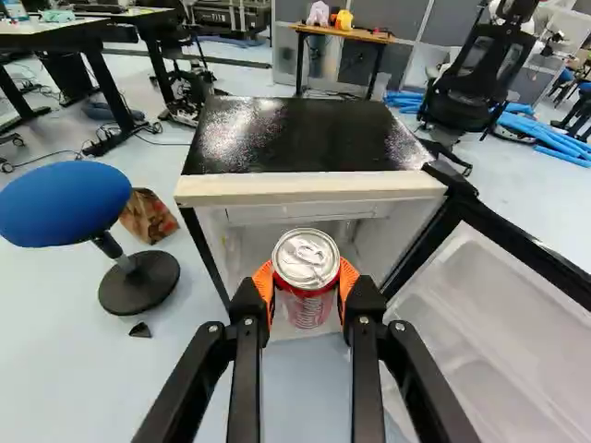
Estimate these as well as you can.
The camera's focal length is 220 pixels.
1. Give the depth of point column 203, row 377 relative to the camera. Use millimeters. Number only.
106
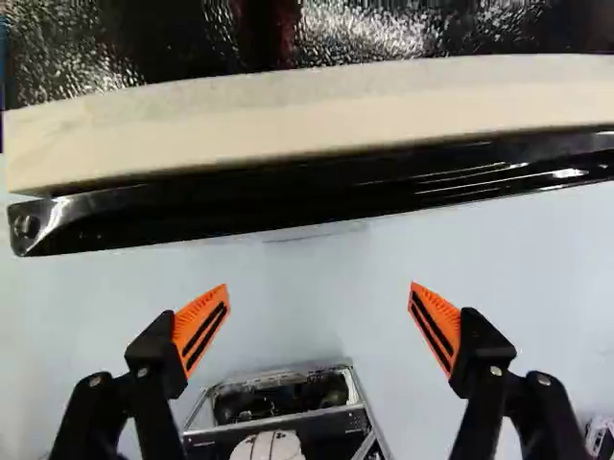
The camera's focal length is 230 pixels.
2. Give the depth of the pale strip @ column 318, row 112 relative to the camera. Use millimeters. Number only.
141
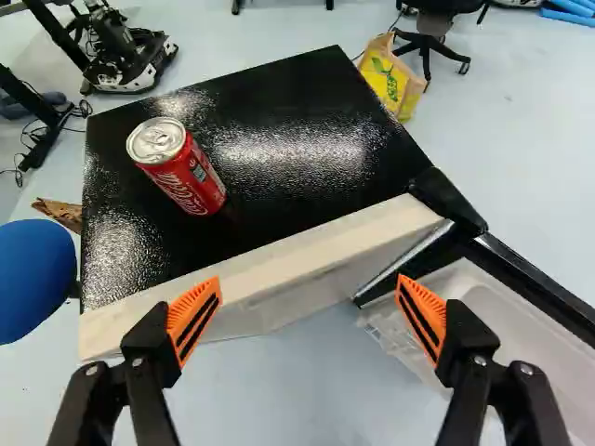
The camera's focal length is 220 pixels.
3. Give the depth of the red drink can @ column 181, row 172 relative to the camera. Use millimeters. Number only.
216
